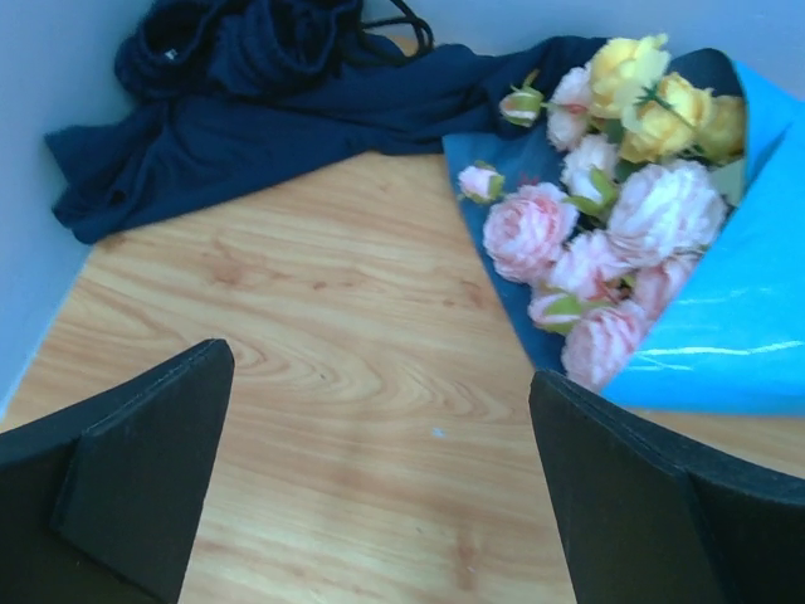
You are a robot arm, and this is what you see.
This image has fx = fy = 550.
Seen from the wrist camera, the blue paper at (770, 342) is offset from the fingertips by 22 centimetres to the right.
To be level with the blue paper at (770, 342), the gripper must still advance 10 centimetres.
